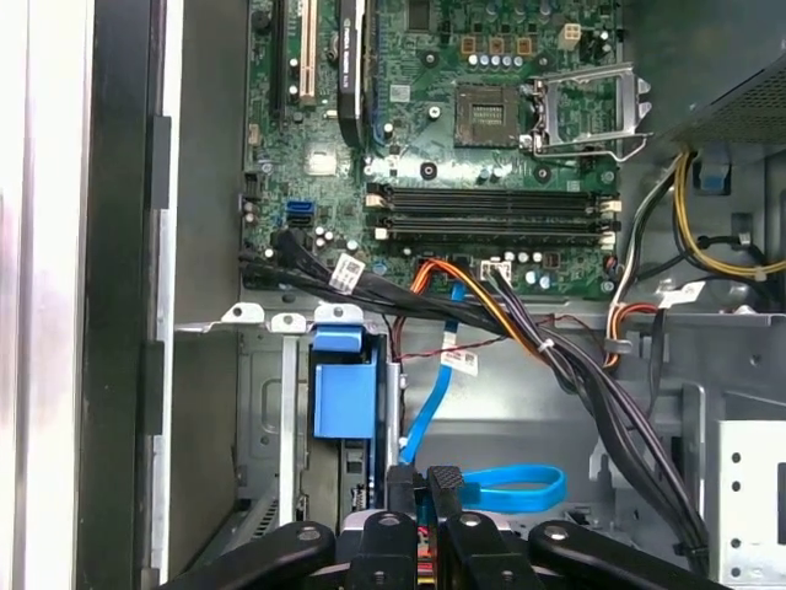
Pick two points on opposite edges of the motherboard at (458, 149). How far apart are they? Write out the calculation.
Actual size ≈ 22.5 cm
Opposite edges: (246, 149), (595, 149)
Size in the image = 595 − 246 = 349 px
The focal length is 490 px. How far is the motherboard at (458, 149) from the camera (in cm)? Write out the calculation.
Depth = focal length × actual size / size in the image = 490 × 22.5 / 349 = 31.6 cm
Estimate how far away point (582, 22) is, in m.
0.321
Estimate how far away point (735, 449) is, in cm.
17.0
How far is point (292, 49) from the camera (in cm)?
31.5
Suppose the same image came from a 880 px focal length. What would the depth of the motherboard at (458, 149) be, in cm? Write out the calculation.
Depth = focal length × actual size / size in the image = 880 × 22.5 / 349 = 56.7 cm
